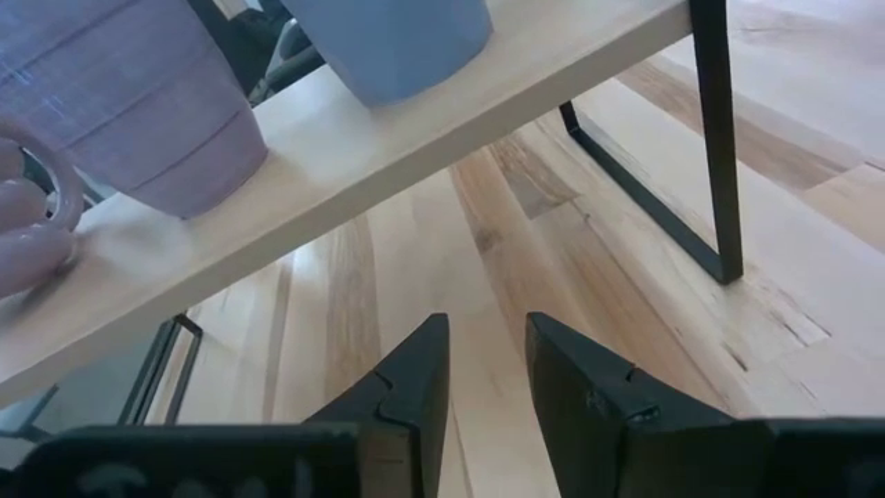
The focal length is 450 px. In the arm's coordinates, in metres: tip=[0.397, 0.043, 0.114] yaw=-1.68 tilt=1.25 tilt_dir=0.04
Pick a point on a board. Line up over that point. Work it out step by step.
Board: at (414, 125)
Where the gripper would land: below the image
Error right in the image: about -0.016 m
Error up in the image: about 0.095 m
Image right, in the arm's axes = (cos(yaw), sin(yaw)) = (cos(-1.68), sin(-1.68)) = (-0.109, -0.994)
Image up, in the arm's axes = (-sin(yaw), cos(yaw)) = (0.994, -0.109)
Move = error right * image right + error up * image up = -0.016 * (-0.109, -0.994) + 0.095 * (0.994, -0.109) = (0.096, 0.006) m
Target = tip + move = (0.397, 0.043) + (0.096, 0.006) = (0.493, 0.049) m
Length of the move = sqrt(0.096^2 + 0.006^2) = 0.096 m
Lined up already (within 0.02 m)? 0.096 >= 0.02, so no
